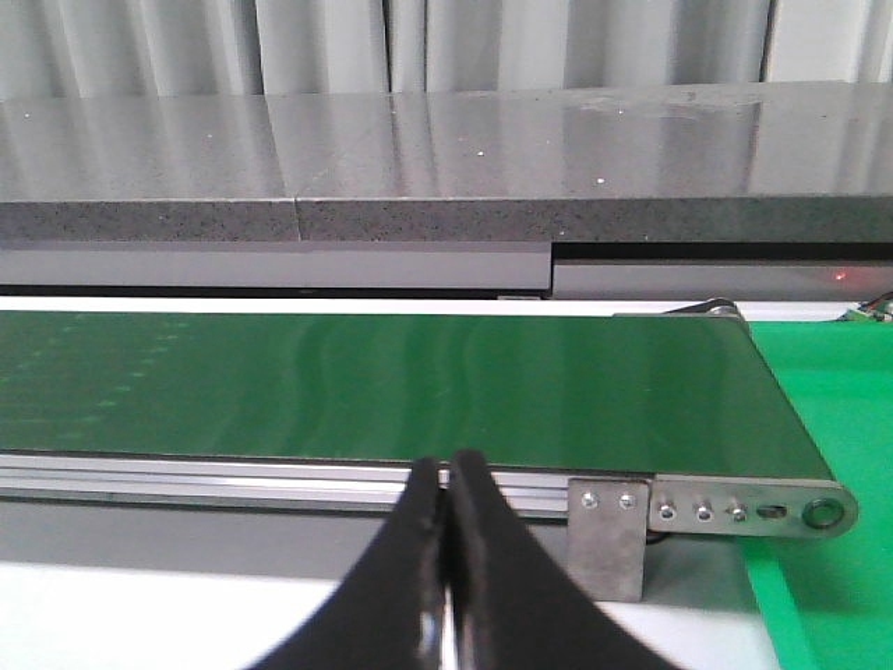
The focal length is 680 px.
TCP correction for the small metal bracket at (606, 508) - right by 6.7 cm, down by 10.7 cm
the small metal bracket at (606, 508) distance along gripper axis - 14.6 cm
